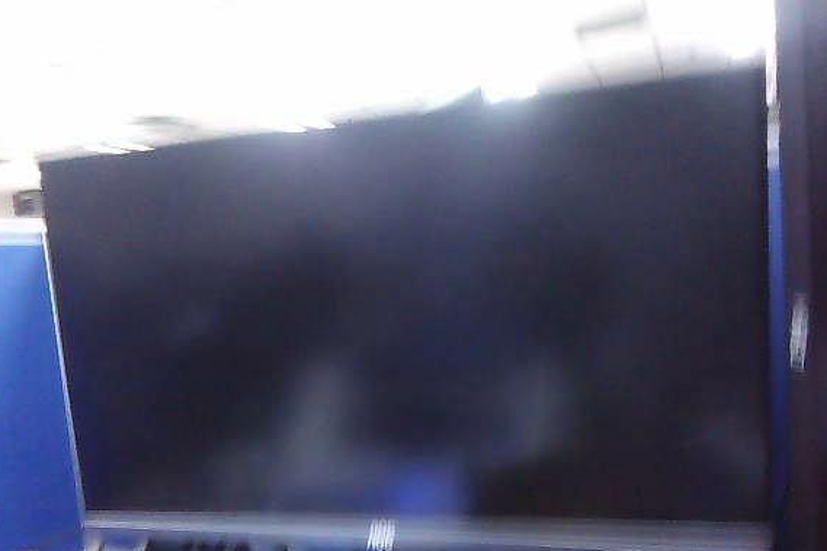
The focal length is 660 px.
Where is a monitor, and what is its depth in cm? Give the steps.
Location: (401, 316)
Edge pixels: (60, 326), (764, 295)
Size in the image = √((764 - 60)² + (326 - 295)²) = 705 px
Real size ≈ 61.5 cm
Depth = focal length × real size / size in the image = 660 × 61.5 / 705 = 57.6 cm
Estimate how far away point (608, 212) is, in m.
0.508
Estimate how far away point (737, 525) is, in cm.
51.2
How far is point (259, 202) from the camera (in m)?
0.572
